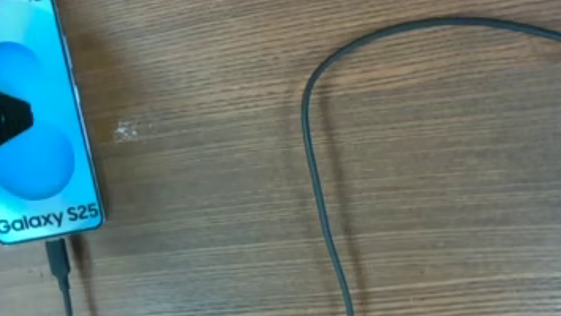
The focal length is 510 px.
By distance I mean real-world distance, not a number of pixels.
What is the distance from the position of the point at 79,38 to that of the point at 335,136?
16.4 cm

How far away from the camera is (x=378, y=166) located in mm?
301

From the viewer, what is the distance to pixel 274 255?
31.7 cm

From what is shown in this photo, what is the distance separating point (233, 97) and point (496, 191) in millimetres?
161

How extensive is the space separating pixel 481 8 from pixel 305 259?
17.1cm

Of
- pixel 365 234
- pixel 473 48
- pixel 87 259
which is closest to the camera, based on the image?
pixel 473 48

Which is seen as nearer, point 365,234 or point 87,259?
point 365,234

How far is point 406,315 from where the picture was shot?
12.36 inches

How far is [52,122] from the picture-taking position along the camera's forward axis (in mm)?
303

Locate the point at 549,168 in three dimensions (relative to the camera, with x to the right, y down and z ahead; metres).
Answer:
(0.149, 0.006, 0.291)

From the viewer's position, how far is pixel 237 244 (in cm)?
31.8

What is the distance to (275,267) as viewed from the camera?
318mm

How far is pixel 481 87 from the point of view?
288 millimetres

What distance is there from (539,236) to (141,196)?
238 millimetres

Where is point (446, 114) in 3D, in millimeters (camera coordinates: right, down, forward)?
(92, -23, 292)

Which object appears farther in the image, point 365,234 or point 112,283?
point 112,283

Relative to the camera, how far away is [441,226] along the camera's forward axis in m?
0.303

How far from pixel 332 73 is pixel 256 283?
0.137 m

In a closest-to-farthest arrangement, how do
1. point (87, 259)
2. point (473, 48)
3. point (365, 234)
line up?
1. point (473, 48)
2. point (365, 234)
3. point (87, 259)

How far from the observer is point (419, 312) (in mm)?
313

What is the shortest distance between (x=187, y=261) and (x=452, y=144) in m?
0.176

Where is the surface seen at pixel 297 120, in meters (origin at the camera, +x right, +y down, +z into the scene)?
(0.010, -0.021, 0.302)

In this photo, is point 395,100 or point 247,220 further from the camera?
point 247,220
